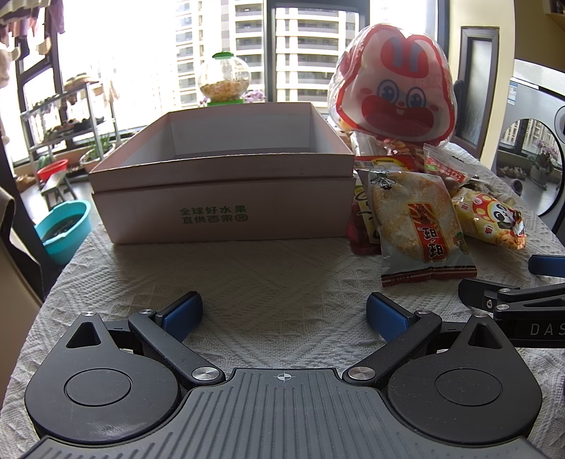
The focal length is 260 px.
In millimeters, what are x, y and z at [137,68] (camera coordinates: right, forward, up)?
(-1225, 1653, 1394)

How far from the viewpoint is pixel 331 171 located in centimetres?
16.3

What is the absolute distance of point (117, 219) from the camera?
0.189 m

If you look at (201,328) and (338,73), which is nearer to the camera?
(201,328)

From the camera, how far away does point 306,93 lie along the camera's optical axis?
1860mm

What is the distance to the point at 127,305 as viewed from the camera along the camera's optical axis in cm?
14.5

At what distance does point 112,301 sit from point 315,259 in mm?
145

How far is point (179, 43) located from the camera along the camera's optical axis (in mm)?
1627

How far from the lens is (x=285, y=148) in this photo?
0.347 meters

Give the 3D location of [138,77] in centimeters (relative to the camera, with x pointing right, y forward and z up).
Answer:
(-122.1, 170.0, 132.4)

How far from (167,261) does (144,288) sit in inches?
1.13

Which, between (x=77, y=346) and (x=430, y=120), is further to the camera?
(x=430, y=120)

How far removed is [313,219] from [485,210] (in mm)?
166

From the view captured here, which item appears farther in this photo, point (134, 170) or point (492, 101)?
point (492, 101)

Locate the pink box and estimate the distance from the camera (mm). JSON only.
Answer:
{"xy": [226, 212], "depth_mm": 182}

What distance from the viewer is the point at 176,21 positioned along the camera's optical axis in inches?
59.23

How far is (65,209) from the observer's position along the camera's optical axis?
1032 millimetres

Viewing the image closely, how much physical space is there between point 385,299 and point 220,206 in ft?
0.400
